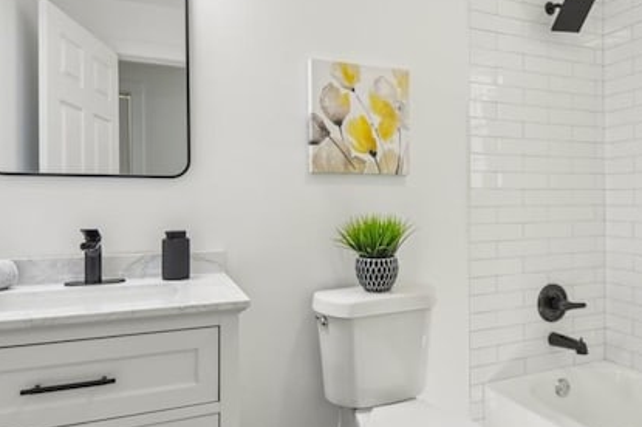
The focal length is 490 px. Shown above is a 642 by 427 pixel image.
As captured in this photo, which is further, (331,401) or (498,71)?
(498,71)

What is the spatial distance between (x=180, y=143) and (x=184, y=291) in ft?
1.84

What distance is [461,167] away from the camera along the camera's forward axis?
84.7 inches

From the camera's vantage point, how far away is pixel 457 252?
2.14m

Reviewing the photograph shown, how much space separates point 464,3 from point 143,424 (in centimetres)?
204

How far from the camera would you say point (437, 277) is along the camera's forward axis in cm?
211

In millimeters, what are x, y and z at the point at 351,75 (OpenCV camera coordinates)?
(126, -551, 1937)

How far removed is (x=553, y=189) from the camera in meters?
2.34

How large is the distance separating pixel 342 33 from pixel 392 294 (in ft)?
3.43

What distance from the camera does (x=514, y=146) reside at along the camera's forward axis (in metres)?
2.26

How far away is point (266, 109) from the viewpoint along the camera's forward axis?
6.02 ft

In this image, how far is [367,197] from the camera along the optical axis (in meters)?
2.00

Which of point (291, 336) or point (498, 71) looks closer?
point (291, 336)

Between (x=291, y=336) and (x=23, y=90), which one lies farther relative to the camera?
(x=291, y=336)

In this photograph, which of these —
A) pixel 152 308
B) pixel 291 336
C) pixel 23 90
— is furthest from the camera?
pixel 291 336

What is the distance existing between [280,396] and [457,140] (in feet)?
4.26

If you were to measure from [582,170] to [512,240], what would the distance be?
570 mm

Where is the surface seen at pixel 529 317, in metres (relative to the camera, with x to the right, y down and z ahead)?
(1.00, 0.50, 2.30)

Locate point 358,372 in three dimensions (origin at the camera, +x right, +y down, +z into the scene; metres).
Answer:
(0.13, 0.55, 1.69)

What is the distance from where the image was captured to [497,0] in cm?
222

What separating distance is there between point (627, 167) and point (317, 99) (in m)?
1.62

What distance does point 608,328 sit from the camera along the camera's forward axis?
247 centimetres

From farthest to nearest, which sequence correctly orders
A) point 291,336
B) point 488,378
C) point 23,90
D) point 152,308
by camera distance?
point 488,378 → point 291,336 → point 23,90 → point 152,308
